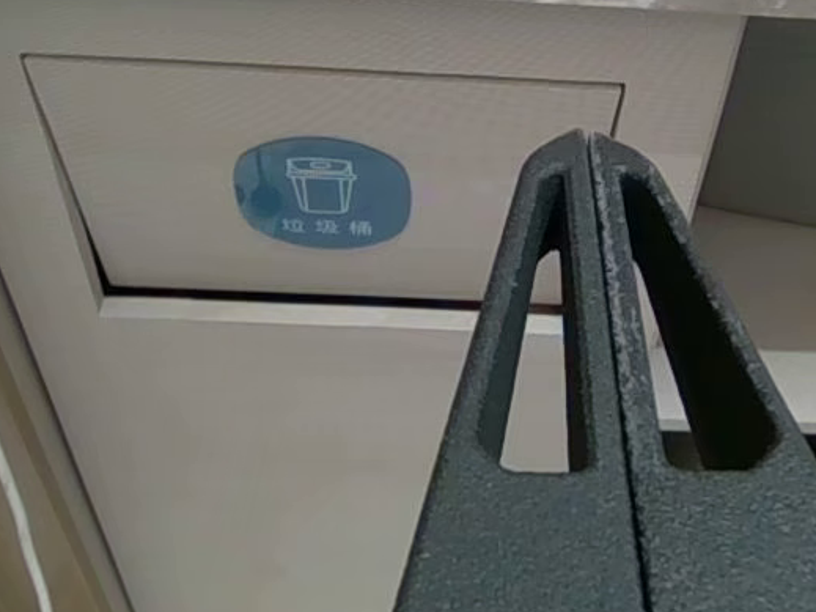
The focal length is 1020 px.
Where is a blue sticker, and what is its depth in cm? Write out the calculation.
Location: (319, 188)
Opposite edges: (235, 192), (411, 192)
Apparent span = 411 - 235 = 176 px
Physical span ~ 10.3 cm
Distance = focal length * physical span / apparent span = 1020 * 10.3 / 176 = 59.7 cm
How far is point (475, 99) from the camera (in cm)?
53.6
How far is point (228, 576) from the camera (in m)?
0.928
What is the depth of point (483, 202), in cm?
60.4
